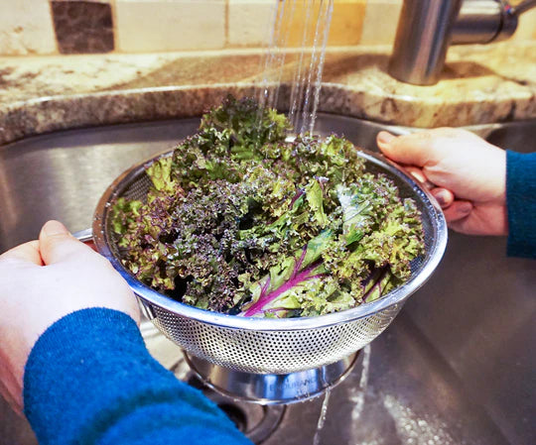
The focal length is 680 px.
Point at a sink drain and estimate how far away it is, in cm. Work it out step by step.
Position in the image: (244, 412)
Edges: (172, 370), (275, 429)
Apparent size = sqrt((275 - 172)^2 + (429 - 370)^2) = 119 px
Physical size: about 11.1 cm
Distance from the camera = focal length * physical size / apparent size = 680 * 11.1 / 119 = 63.4 cm
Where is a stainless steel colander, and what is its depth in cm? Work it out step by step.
Position in the image: (272, 333)
Edges: (138, 294), (433, 271)
Apparent size = sqrt((433 - 138)^2 + (294 - 271)^2) = 296 px
Physical size: about 19.3 cm
Distance from the camera = focal length * physical size / apparent size = 680 * 19.3 / 296 = 44.3 cm
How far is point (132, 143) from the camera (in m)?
0.616
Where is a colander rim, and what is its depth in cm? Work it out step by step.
Position in the image: (274, 323)
Edges: (113, 264), (438, 264)
Apparent size = 438 - 113 = 325 px
Physical size: about 20.5 cm
Distance from the camera = focal length * physical size / apparent size = 680 * 20.5 / 325 = 42.9 cm
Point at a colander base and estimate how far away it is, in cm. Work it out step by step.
Position in the image: (271, 381)
Edges: (203, 381), (350, 371)
Apparent size = sqrt((350 - 203)^2 + (381 - 371)^2) = 147 px
Physical size: about 11.5 cm
Distance from the camera = focal length * physical size / apparent size = 680 * 11.5 / 147 = 53.2 cm
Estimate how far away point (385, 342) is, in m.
0.711
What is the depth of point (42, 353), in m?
0.380
